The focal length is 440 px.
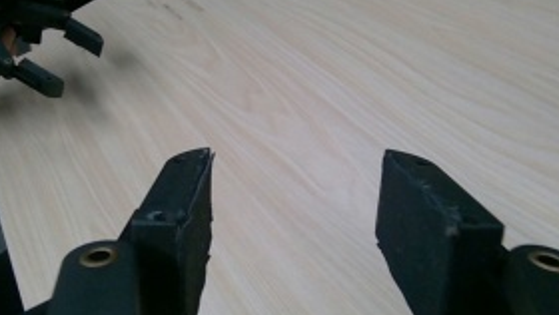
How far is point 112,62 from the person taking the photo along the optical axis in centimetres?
48.7

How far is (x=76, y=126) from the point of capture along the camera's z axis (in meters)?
0.43

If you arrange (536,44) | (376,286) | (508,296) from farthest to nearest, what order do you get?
(536,44), (376,286), (508,296)

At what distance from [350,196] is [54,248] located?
23.8cm

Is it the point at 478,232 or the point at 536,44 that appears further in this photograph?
the point at 536,44

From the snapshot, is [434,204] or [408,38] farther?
[408,38]

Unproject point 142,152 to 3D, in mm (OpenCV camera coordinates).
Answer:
(-124, -5, 388)

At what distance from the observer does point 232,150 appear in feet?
1.21

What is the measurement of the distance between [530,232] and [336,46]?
233mm

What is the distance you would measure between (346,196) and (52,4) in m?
0.34

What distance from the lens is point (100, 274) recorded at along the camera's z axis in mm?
62

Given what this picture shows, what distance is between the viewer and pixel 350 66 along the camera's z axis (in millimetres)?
401

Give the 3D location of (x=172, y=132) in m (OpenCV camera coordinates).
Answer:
(-0.099, -0.023, 0.395)

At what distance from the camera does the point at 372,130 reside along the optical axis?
1.152 ft

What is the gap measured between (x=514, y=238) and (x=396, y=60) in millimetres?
184

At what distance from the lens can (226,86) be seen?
420 mm

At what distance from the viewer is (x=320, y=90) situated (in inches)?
15.34

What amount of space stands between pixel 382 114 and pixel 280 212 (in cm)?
11.8

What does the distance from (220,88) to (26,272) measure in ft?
0.75

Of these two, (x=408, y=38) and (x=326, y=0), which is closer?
(x=408, y=38)

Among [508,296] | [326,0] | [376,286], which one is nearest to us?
[508,296]

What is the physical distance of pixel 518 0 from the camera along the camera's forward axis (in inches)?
16.16

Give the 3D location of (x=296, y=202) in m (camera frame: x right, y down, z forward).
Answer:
(0.012, 0.033, 0.325)
